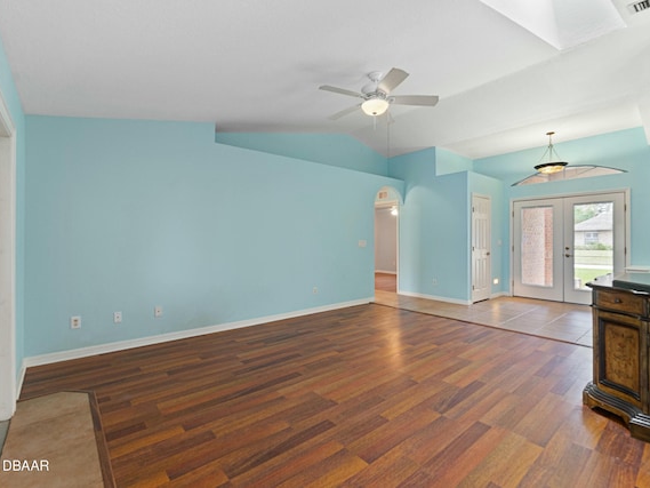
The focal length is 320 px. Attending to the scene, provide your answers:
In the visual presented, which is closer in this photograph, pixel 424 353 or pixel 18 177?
pixel 18 177

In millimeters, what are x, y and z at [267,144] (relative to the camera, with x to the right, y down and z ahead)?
(-974, -1686, 5425)

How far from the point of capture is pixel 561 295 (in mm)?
6369

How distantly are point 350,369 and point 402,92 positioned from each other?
341cm

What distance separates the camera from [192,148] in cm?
414

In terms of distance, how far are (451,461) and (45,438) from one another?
8.37 feet

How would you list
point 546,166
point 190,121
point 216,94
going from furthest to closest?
point 546,166, point 190,121, point 216,94

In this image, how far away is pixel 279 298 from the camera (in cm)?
502

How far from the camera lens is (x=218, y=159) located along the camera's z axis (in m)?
4.37

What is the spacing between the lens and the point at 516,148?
21.6 feet

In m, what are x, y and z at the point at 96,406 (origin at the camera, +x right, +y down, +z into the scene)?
(-1.77, 1.25, 2.46)

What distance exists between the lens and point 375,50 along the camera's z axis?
3.04m

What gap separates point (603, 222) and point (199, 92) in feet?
22.9

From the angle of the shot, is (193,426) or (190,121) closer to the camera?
(193,426)

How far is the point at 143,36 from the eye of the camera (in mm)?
2318

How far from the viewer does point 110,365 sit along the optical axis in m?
3.23

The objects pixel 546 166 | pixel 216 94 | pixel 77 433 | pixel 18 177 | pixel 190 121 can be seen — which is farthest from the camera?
pixel 546 166

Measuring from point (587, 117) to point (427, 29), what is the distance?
3903 mm

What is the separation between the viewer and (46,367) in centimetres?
318

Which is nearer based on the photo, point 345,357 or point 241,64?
point 241,64

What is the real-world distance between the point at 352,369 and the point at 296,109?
11.0ft

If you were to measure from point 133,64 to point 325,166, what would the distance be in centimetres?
338

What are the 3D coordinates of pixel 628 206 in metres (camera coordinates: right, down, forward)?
(5.21, -0.65, 5.54)
